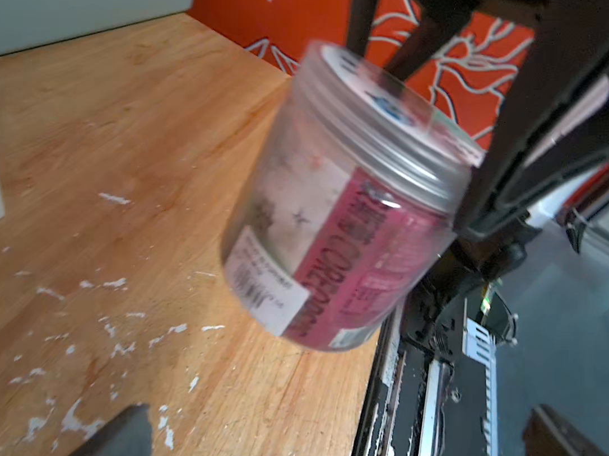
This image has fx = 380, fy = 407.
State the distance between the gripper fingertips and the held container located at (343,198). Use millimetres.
~60 millimetres
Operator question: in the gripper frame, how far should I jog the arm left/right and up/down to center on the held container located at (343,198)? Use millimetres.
3 millimetres to the right, then 35 millimetres up
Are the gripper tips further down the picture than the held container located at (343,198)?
yes
